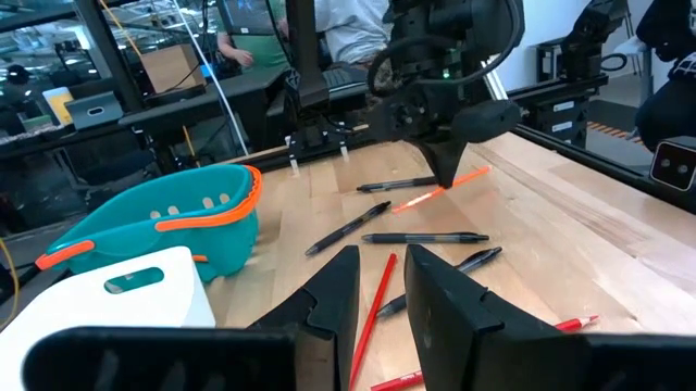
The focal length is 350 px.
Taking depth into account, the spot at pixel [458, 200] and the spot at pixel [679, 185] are 22.5 cm apart.
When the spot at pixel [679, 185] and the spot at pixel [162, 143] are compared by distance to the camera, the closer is the spot at pixel [679, 185].
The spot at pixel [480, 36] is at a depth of 30.2 cm.
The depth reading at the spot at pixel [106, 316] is 33.5 cm.
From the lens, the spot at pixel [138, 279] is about 35.7 cm away.
